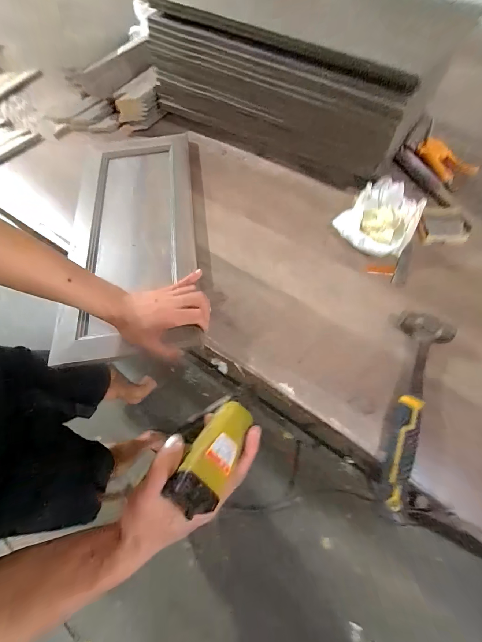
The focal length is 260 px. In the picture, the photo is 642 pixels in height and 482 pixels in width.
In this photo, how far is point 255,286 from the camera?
464 millimetres

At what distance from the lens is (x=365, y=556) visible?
38.61 inches

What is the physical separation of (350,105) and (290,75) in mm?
114

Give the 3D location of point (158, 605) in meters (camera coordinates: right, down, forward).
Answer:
(-0.300, 1.030, 0.947)

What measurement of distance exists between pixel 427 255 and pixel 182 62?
0.626m

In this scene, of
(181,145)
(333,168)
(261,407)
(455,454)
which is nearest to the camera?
(455,454)

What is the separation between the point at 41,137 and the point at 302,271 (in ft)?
2.423

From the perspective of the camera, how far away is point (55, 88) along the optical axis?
2.549 ft

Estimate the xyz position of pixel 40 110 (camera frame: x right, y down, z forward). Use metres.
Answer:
(-0.553, -0.580, 0.721)

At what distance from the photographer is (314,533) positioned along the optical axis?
3.476 ft

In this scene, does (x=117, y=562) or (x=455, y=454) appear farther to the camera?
(x=455, y=454)

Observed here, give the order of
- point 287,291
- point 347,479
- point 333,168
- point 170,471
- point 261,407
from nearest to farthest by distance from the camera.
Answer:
point 170,471 < point 287,291 < point 333,168 < point 347,479 < point 261,407

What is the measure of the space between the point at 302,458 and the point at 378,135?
3.601 ft

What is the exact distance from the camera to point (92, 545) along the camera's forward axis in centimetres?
25.1

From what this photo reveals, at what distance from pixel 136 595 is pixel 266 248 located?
4.389ft

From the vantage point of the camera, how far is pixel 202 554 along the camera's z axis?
103.6 cm

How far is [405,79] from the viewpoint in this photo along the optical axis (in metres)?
0.341

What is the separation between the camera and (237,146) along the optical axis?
633 mm

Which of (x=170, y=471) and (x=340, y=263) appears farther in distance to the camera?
(x=340, y=263)

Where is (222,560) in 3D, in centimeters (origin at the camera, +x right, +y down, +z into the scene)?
(-7.3, 93.3, 102.0)

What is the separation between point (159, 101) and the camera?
64.3 centimetres

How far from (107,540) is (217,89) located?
74.2cm
